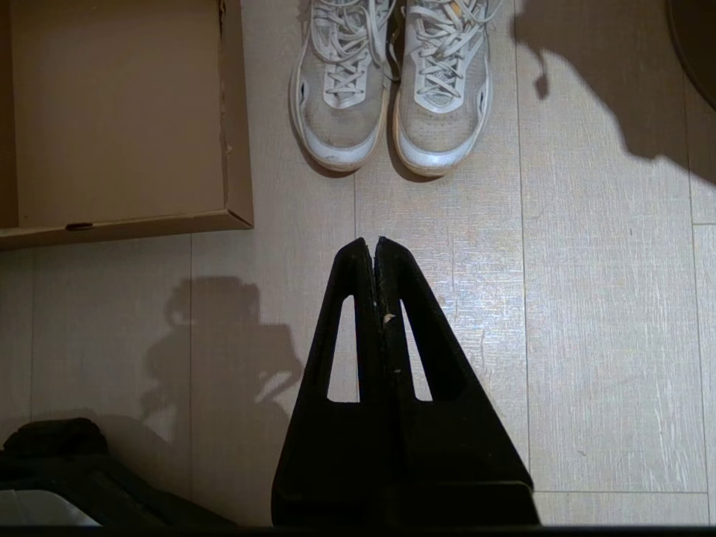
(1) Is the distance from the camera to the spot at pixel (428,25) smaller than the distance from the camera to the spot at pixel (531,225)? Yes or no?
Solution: Yes.
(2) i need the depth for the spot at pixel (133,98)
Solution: About 60.1 centimeters.
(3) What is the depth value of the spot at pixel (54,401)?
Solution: About 58.3 centimeters.
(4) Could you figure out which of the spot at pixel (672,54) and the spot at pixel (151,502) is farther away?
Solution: The spot at pixel (672,54).
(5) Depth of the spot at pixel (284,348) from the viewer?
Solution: About 58.7 centimeters.
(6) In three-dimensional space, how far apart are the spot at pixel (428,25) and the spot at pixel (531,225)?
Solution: About 26.0 centimeters.
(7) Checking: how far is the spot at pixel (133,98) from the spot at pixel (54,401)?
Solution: About 40.0 centimeters.
